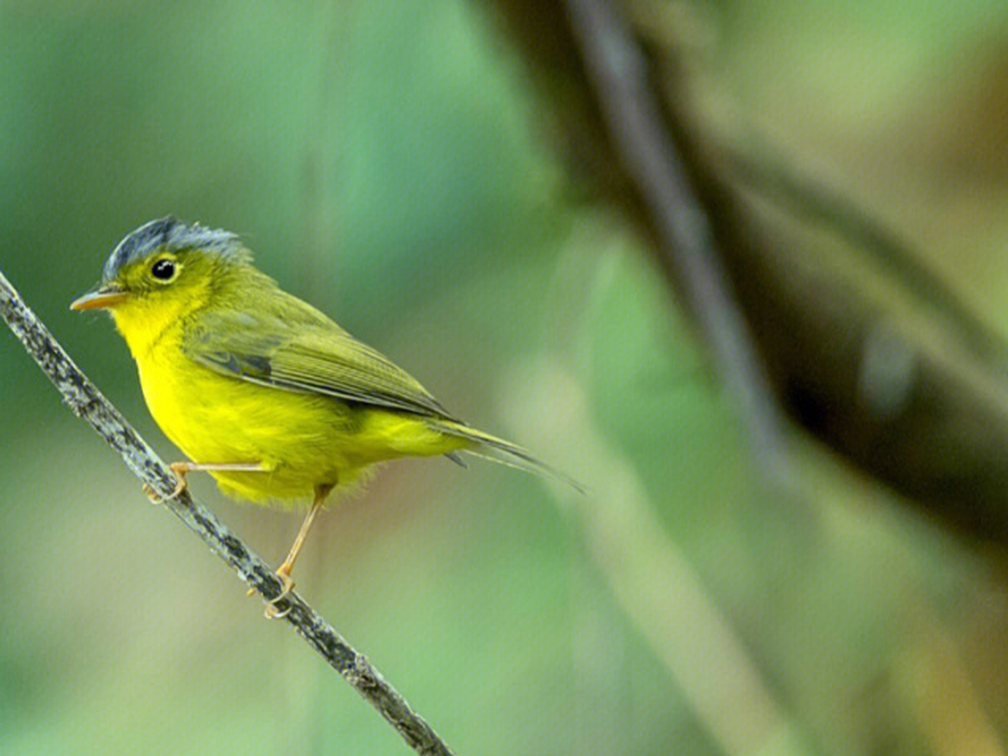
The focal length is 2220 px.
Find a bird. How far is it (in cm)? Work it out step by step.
Pixel: (267, 378)
Edge pixels: (102, 271), (568, 479)
Span in the image = √((568 - 102)² + (479 - 271)²) = 510 px
Real span ≈ 9.6 cm
Distance from the camera = focal length · real span / span in the image = 2220 · 9.6 / 510 = 41.8 cm
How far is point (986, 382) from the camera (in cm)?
51.3
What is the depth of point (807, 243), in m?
0.530
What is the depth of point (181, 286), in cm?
43.4
